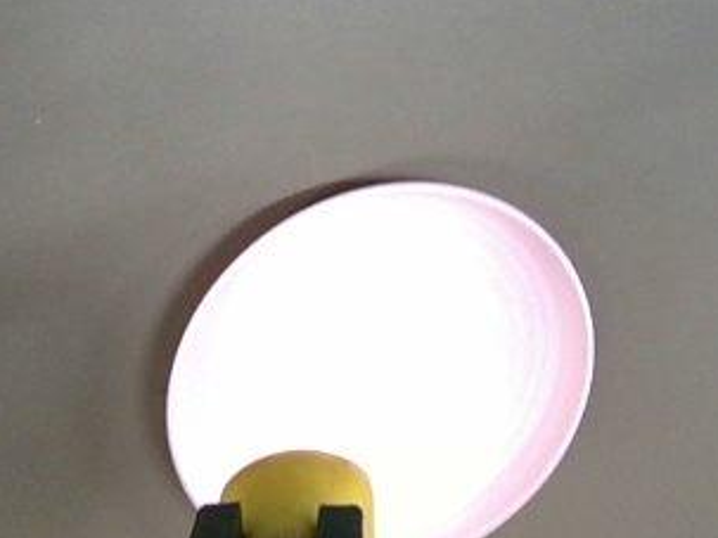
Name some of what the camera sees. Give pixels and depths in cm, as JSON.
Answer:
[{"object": "banana", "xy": [290, 506], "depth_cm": 16.2}, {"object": "pink plate", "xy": [406, 340], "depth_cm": 41.9}]

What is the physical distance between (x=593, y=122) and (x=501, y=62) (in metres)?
0.054

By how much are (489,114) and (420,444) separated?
160 mm

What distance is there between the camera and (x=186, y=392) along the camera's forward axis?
38.8 cm

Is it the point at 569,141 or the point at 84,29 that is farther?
the point at 569,141

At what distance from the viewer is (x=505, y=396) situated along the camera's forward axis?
44.2 cm

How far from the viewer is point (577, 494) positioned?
49.1 cm

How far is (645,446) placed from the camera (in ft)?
1.610

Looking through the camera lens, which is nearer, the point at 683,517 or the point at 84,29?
the point at 84,29

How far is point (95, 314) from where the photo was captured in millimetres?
383

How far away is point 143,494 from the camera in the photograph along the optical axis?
422mm

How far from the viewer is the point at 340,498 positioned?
6.70 inches

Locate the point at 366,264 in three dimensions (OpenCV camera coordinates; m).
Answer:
(0.003, -0.002, 0.398)

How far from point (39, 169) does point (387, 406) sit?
0.188m

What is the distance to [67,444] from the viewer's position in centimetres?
40.2

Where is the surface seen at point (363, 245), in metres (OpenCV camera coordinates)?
(0.002, -0.010, 0.394)

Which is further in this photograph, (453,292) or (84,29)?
(453,292)

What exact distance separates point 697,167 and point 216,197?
227 millimetres
